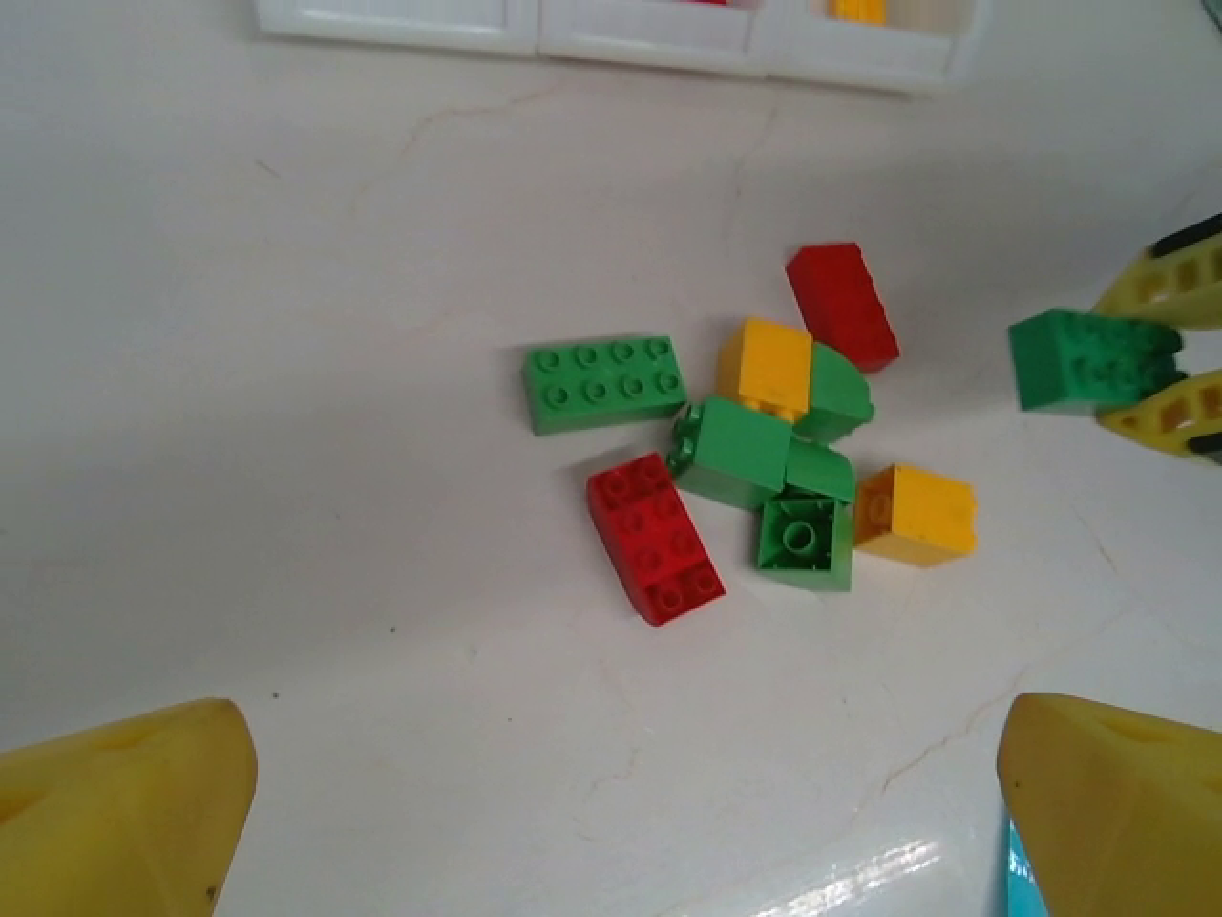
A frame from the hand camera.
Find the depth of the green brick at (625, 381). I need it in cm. 30.7
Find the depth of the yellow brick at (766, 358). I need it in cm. 31.7
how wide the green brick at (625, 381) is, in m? 0.035
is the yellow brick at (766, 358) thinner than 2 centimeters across Nope
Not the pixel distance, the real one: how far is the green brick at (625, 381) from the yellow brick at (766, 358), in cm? 6.2
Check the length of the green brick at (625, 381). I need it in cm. 6.4
